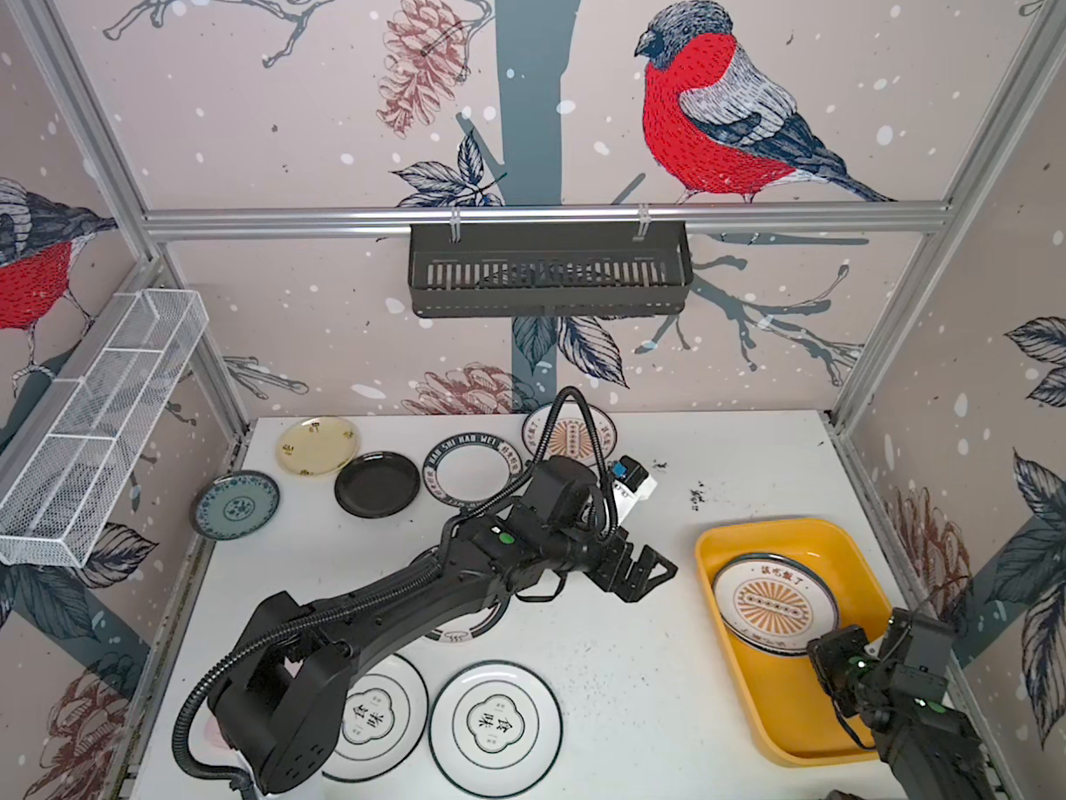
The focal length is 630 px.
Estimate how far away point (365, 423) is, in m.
1.234
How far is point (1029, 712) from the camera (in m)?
0.822
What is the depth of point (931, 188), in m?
0.923
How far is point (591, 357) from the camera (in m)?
1.178
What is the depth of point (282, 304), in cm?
107.8
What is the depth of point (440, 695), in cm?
86.7
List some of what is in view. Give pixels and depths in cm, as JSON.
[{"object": "black hanging wire basket", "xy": [454, 270], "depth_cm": 95.5}, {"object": "black small plate", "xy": [372, 484], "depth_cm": 111.4}, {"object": "far green lettered rim plate", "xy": [463, 469], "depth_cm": 114.1}, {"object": "yellow small plate", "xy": [309, 445], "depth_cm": 118.6}]
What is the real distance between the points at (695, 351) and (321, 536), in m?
0.741
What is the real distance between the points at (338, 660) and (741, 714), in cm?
61.6
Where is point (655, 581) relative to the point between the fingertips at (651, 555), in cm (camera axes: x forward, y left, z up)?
-5.9, 0.8, -2.3
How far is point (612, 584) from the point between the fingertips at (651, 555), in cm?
11.0
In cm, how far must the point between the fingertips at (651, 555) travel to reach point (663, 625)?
20.2
